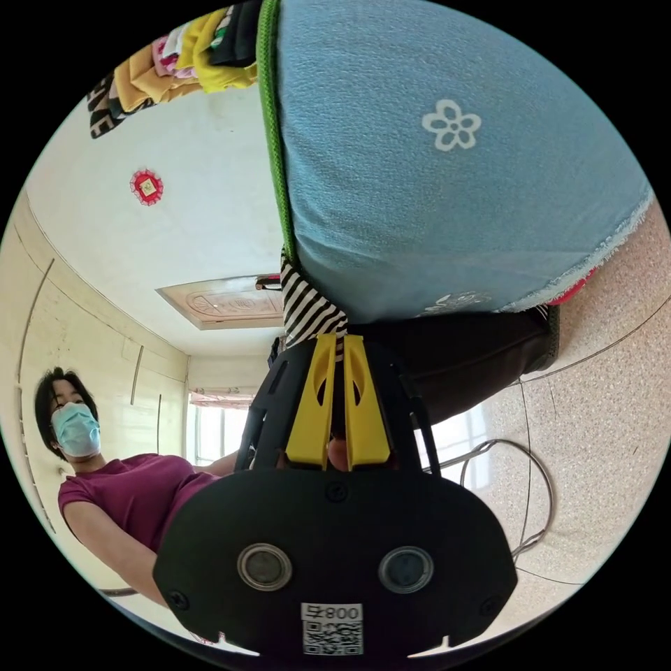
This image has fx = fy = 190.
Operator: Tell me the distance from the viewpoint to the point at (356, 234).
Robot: 4.5 in
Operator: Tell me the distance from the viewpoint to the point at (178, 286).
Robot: 65.8 in
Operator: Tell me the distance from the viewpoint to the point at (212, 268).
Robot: 60.8 in
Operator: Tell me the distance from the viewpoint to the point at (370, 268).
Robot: 5.6 in
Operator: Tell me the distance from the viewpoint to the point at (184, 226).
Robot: 40.9 in
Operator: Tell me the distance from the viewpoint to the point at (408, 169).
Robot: 2.6 in
